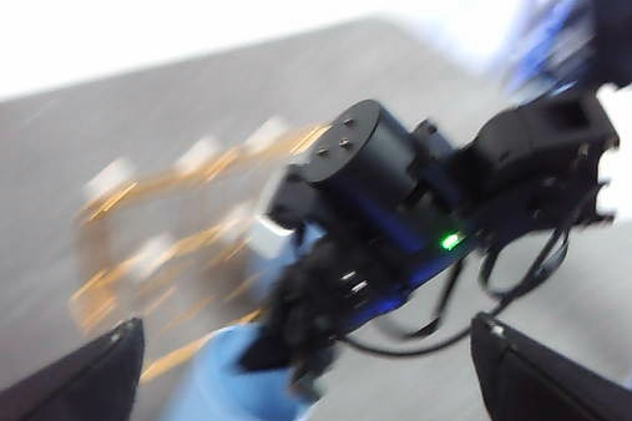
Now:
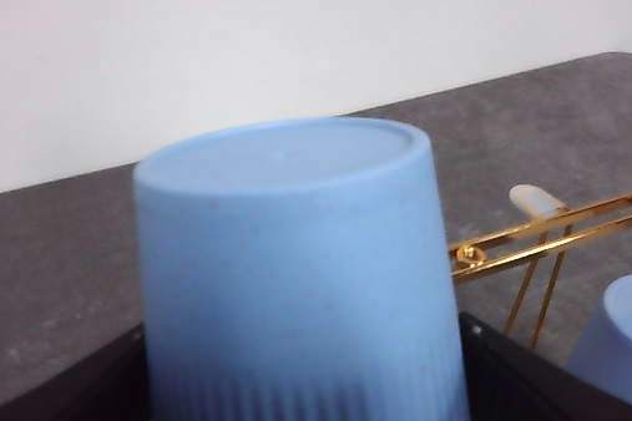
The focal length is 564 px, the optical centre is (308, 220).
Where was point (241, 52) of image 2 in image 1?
[95, 5]
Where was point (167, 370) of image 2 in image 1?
moved
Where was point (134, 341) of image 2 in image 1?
on the gripper
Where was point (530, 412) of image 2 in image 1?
on the gripper
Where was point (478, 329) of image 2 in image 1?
on the gripper
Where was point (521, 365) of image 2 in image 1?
on the gripper
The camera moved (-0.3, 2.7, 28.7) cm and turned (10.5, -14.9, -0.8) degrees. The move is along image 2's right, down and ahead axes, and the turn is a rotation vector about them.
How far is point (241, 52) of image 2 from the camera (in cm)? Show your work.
Same point in image 1: (95, 5)
Lens distortion: small
Without the rotation = (95, 5) rotated by (-10.5, 14.9, 0.8) degrees = (259, 124)
Parallax in y = 124 − 52 = 72 px
Pixels from centre = 124 − 220 = -96 px
Depth = (focal length × move down − pixels from centre × move ahead) / parallax = (564 × 2.7 − (-96) × 28.7) / 72 = (1522.8 − (-2755.2)) / 72 = 4278 / 72 = 59.4 cm
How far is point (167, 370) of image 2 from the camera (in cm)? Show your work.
Same point in image 1: it moved, so can't triangulate
Depth by eye ≈ 10.0 cm
